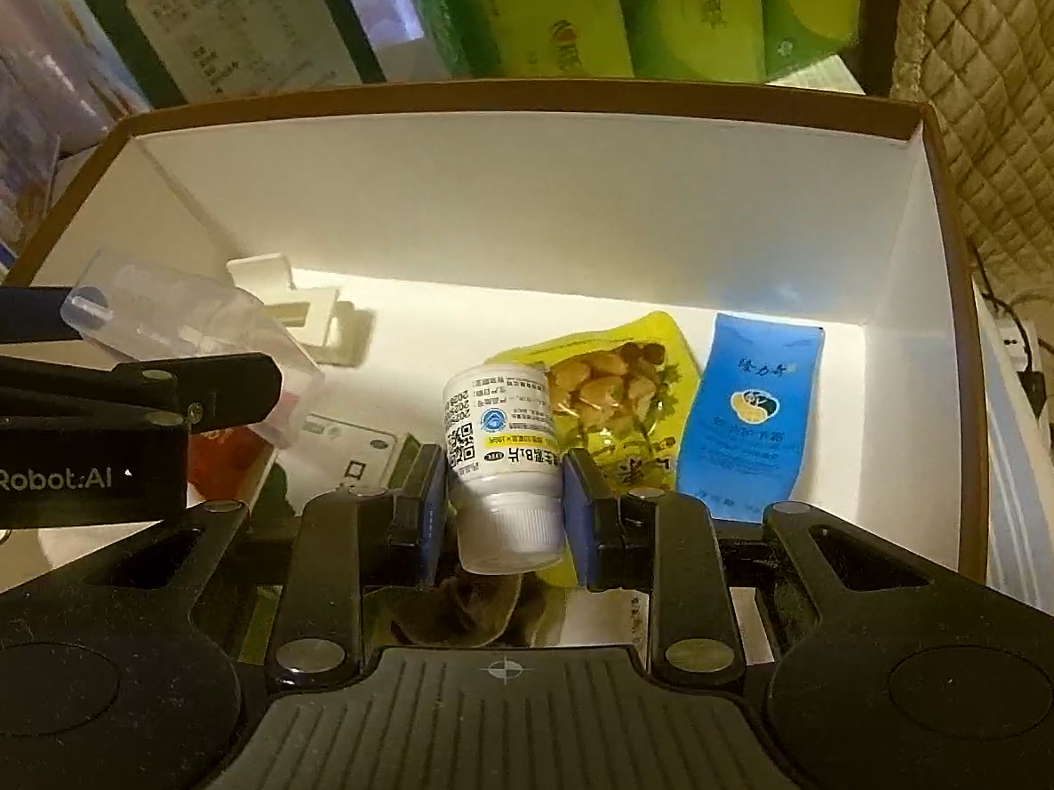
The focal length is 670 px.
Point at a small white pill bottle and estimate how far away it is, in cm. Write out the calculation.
Location: (503, 453)
Edge pixels: (496, 365), (513, 574)
Apparent span = √((513 - 496)² + (574 - 365)²) = 210 px
Actual span ≈ 4.5 cm
Distance = focal length × actual span / apparent span = 670 × 4.5 / 210 = 14.4 cm
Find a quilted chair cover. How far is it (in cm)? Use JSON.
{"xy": [1021, 44], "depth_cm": 35.8}
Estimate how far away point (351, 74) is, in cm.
36.8
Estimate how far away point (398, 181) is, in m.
0.26
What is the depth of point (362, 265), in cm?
32.7
